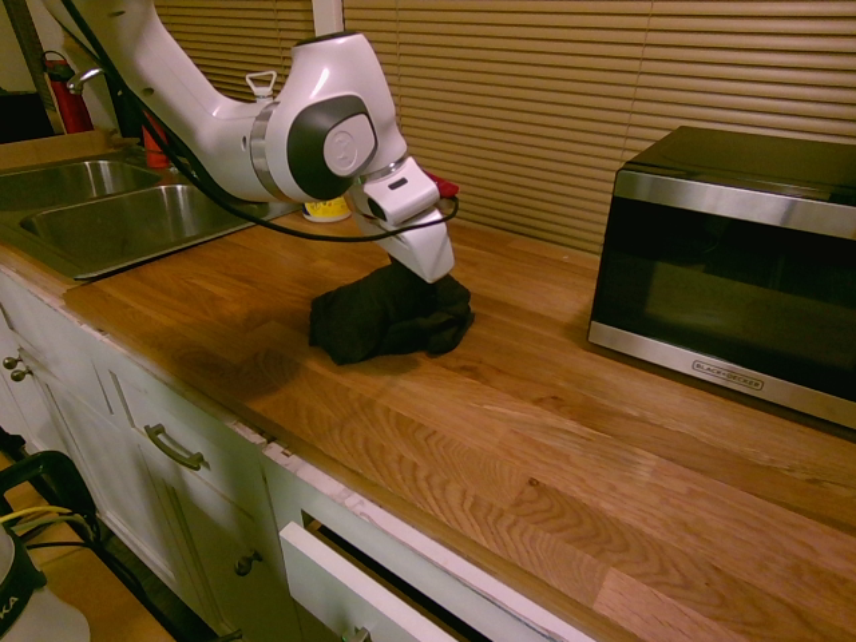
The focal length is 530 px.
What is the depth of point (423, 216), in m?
0.562
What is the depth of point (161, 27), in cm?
44.3
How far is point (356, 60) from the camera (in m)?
0.502
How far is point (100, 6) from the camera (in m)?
0.345
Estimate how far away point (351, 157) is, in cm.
49.0
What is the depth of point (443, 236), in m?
0.571
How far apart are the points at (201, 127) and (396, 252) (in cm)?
24.3
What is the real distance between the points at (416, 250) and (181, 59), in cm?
27.5
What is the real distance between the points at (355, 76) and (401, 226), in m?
0.149
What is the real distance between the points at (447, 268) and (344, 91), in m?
0.207
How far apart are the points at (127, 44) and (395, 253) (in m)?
0.329
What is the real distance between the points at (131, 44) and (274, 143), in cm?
12.5
